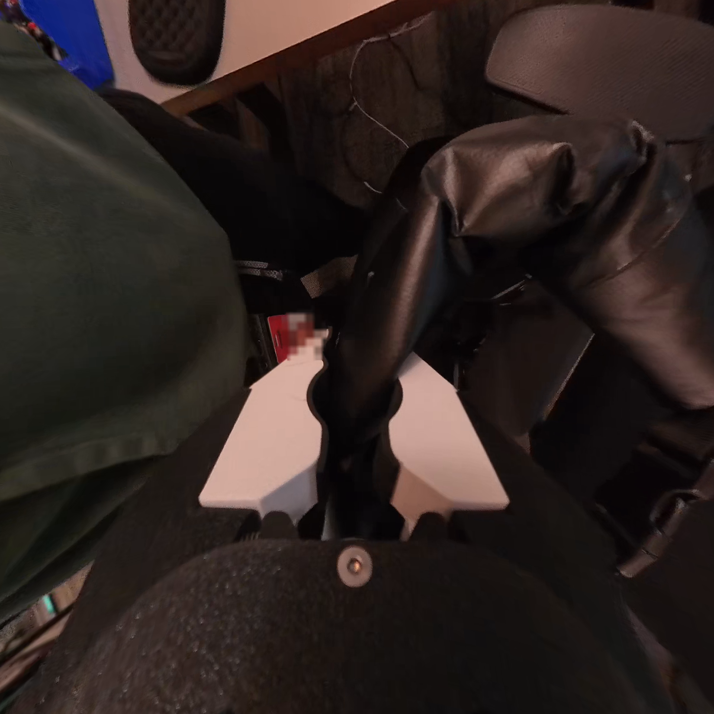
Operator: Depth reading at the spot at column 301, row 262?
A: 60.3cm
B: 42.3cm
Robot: B
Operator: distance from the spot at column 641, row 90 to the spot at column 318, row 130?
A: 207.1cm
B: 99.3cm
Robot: B
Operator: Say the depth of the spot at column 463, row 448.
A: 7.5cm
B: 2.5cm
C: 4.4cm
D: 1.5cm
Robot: A
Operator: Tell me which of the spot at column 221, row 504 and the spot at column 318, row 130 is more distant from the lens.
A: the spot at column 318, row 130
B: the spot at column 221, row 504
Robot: A
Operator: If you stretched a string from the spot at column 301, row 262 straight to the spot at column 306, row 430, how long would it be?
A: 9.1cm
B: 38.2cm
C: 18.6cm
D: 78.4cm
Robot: B
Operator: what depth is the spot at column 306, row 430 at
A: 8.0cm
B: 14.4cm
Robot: A
